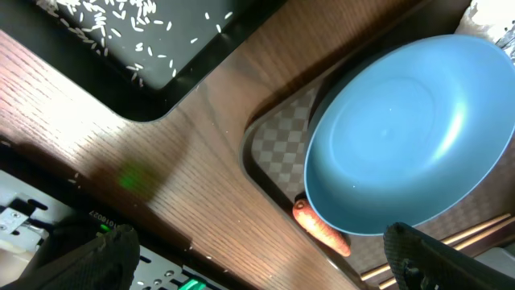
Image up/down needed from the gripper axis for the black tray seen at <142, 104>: Up
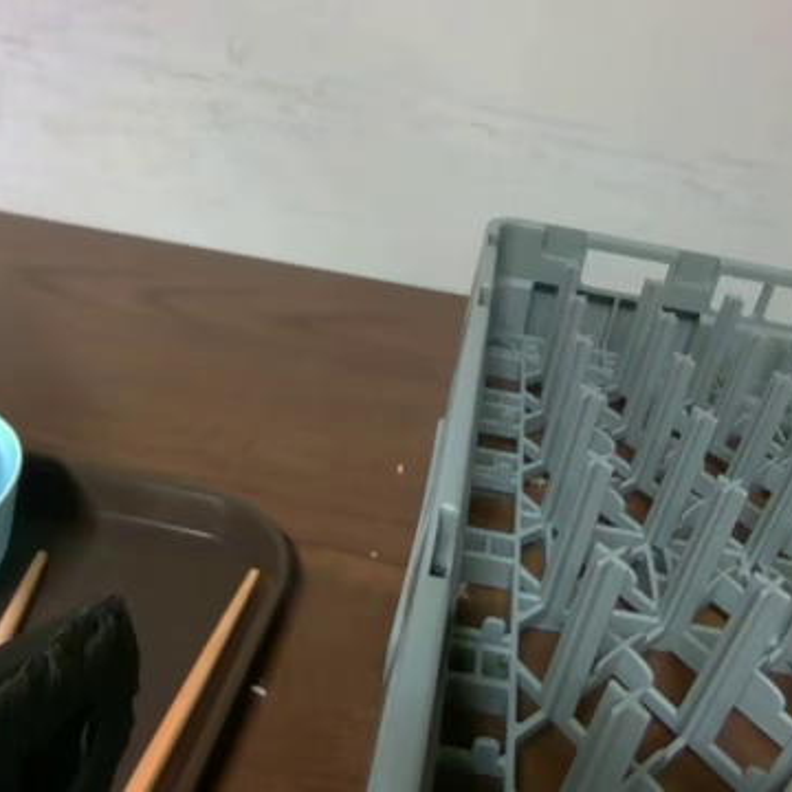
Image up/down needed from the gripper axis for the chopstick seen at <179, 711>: Down
